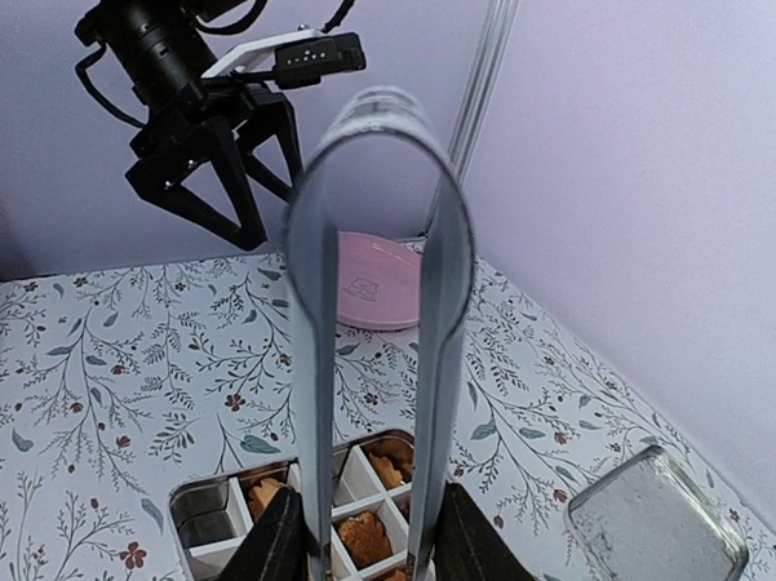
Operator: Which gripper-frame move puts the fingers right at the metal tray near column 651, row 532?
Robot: 10.7 inches to the right, then 10.3 inches down, then 4.4 inches forward
